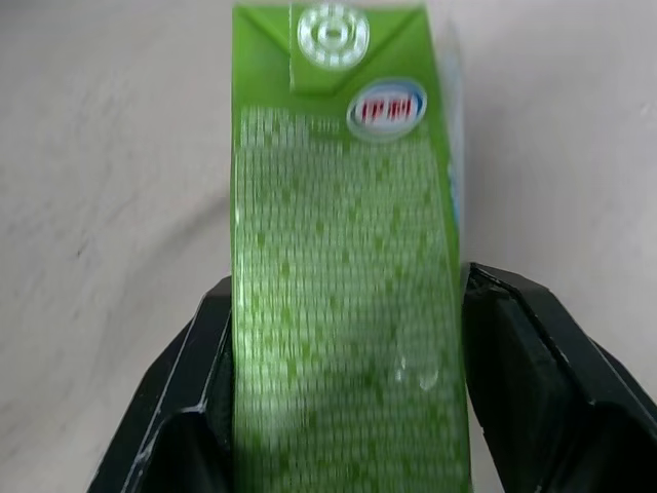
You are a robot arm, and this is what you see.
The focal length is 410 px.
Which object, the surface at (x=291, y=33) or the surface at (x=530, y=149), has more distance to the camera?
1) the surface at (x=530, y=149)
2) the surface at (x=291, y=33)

1

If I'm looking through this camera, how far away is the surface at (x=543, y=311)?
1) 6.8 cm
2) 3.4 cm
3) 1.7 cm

1

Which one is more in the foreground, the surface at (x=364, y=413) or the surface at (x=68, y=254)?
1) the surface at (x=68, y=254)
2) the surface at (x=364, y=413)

2

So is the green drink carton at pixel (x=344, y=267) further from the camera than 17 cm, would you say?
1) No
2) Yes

1

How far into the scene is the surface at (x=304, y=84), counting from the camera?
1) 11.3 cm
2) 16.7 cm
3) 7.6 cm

3

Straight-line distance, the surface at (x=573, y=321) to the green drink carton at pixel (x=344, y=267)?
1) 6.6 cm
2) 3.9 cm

2

